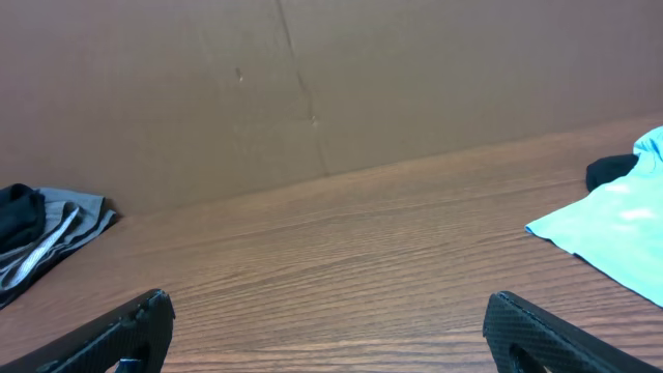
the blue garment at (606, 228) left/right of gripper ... right
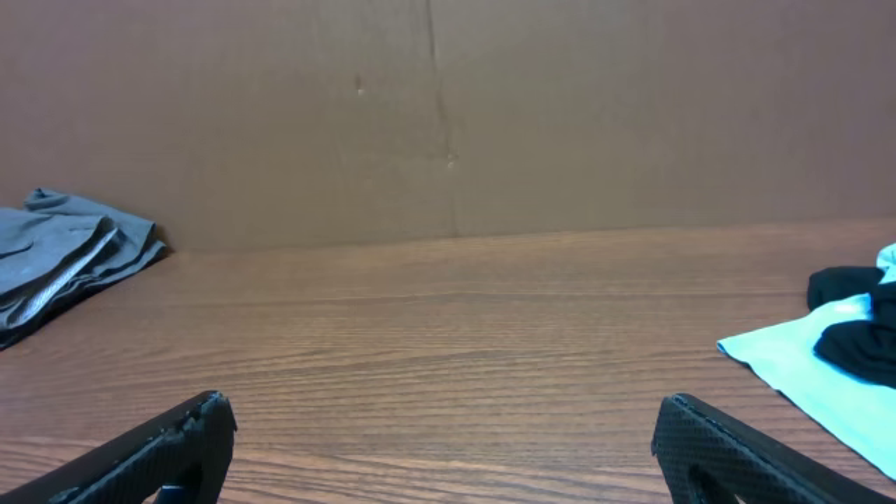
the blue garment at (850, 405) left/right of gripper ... right
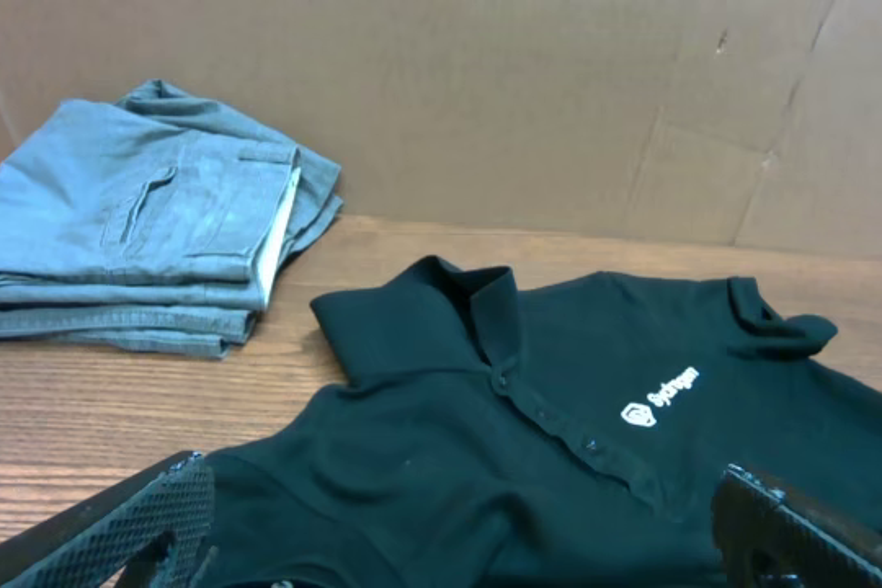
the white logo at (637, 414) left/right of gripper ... right
